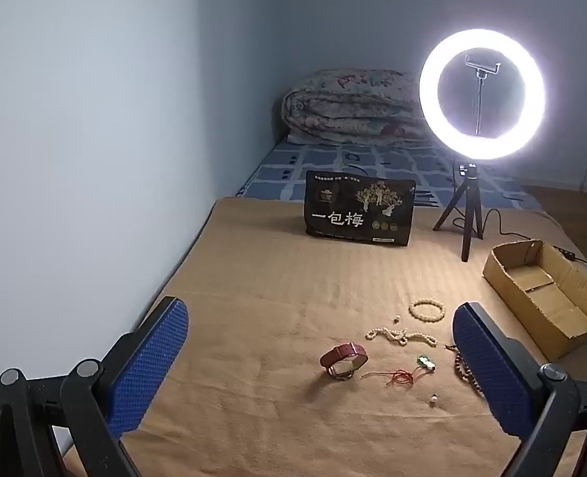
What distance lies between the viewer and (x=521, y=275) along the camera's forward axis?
0.534 metres

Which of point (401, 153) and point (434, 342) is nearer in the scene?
point (434, 342)

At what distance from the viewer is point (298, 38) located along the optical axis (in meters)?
1.486

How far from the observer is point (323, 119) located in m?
1.288

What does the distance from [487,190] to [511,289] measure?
60.7cm

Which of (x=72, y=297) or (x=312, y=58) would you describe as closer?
(x=72, y=297)

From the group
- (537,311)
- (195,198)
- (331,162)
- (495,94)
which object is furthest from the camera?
(331,162)

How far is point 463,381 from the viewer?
1.228ft

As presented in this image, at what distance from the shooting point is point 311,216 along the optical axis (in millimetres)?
699

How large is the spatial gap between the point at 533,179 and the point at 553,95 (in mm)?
597

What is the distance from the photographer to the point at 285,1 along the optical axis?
1214mm

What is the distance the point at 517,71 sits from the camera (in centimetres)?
42.8

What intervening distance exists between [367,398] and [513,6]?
205.5cm

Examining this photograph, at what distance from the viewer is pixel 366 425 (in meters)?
0.344

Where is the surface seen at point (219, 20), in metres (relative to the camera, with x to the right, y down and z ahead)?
(-0.201, -0.547, 0.665)

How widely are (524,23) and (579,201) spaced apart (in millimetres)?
1224

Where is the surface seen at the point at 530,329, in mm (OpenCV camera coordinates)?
(385, 161, 407)

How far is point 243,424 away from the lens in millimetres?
354

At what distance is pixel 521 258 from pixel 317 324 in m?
0.452

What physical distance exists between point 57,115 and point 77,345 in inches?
11.96

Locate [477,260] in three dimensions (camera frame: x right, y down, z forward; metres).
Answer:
(0.393, 0.054, 0.609)

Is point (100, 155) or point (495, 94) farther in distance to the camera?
point (495, 94)

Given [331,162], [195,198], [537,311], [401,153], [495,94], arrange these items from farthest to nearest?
[401,153] → [331,162] → [195,198] → [495,94] → [537,311]
